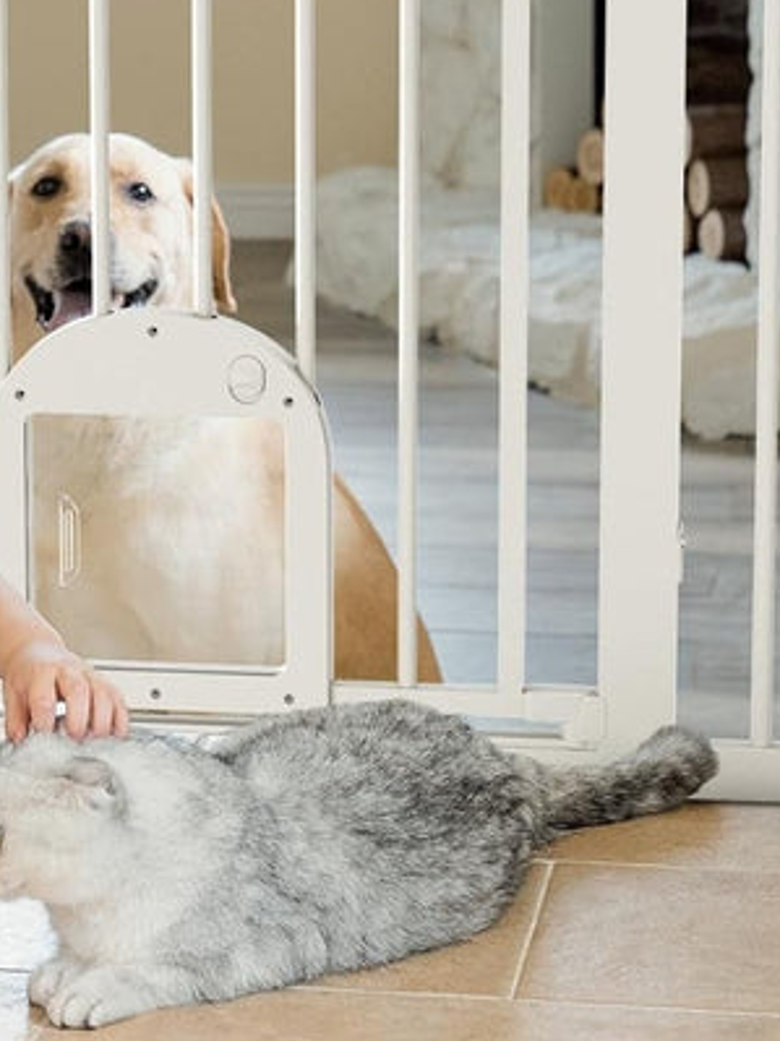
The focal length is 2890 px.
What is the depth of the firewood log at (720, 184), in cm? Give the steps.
Edge pixels: (702, 157), (702, 218)
Physical size ≈ 10.3 cm
Apparent size = 218 − 157 = 61 px
Distance from the camera = focal length × physical size / apparent size = 2890 × 10.3 / 61 = 488.0 cm
